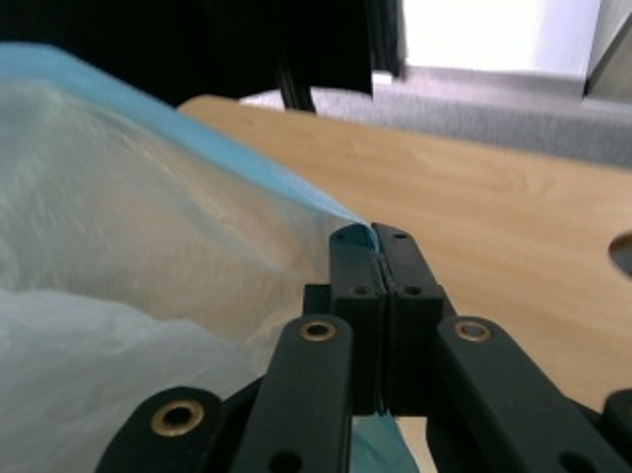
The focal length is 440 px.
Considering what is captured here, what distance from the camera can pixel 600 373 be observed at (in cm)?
21.9

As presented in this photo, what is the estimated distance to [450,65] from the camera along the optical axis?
1.69 metres

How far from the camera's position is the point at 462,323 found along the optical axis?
0.07 m

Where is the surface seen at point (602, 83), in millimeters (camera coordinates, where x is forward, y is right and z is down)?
(1521, 1030, -551)

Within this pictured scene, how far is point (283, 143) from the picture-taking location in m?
0.46

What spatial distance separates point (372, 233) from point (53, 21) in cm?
122.0

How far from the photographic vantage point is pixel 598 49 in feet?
4.78

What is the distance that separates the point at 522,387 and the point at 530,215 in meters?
0.29

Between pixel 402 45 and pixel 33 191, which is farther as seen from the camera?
pixel 402 45

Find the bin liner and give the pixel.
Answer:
(87, 245)

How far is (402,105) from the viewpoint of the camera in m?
1.76

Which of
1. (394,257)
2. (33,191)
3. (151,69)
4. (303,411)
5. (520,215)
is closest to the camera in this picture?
(303,411)

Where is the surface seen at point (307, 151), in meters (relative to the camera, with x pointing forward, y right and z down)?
(0.438, -0.008, -0.085)

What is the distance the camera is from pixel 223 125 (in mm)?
521

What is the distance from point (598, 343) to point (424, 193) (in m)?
0.17

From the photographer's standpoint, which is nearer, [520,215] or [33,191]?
[33,191]

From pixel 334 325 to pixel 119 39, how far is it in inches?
52.24

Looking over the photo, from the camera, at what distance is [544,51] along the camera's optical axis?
147.0cm
